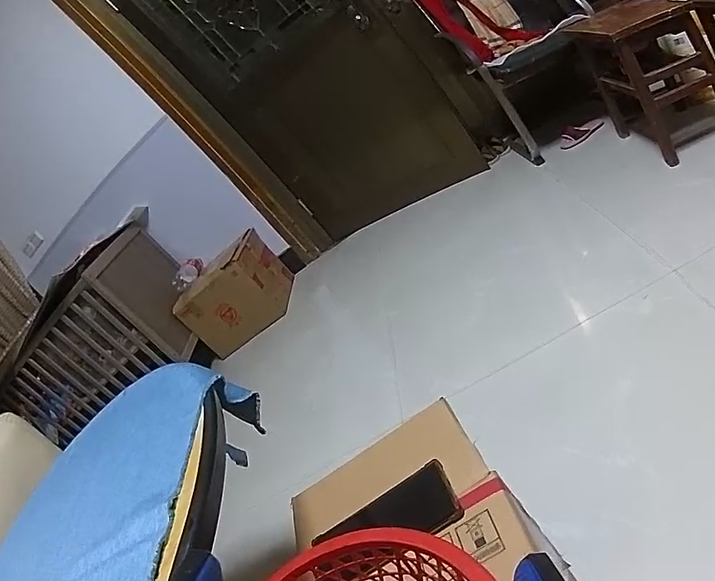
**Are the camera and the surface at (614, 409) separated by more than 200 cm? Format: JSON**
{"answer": false}

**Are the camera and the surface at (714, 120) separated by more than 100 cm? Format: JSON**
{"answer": true}

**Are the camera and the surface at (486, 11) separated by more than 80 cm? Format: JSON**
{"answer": true}

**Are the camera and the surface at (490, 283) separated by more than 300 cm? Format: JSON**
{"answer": false}

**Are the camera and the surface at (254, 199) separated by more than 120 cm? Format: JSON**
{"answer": true}

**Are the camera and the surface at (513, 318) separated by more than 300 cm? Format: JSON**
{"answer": false}

